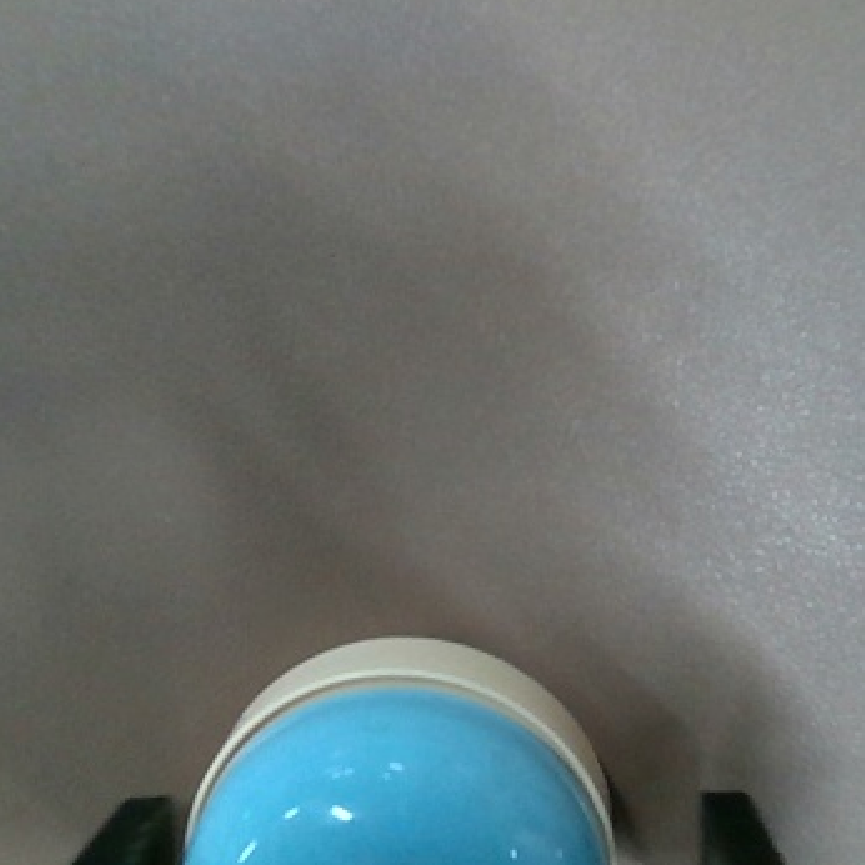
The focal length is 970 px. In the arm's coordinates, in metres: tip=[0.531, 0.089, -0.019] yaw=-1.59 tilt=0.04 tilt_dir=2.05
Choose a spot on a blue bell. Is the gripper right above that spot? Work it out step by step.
Blue bell: pixel (401, 851)
Going straight down, the gripper lands at: (437, 818)
Offset right in the picture ≈ 0.000 m
Offset up in the picture ≈ 0.020 m, after correcting for the viewing angle (in raw pixels, the point is below the landing spot)
Picture right, in the arm's axes = (cos(yaw), sin(yaw)) = (cos(-1.59), sin(-1.59)) = (-0.019, -1.000)
Picture up, in the arm's axes = (-sin(yaw), cos(yaw)) = (1.000, -0.019)
Move = offset right × picture right + offset up × picture up = 0.000 × (-0.019, -1.000) + 0.020 × (1.000, -0.019) = (0.020, 0.000) m
Goal = tip + move = (0.531, 0.089) + (0.020, 0.000) = (0.551, 0.089) m
Distance to move = √(0.020² + 0.000²) = 0.02000 m
Lined up (within 0.02 m)? 0.02000 ≥ 0.02, so no
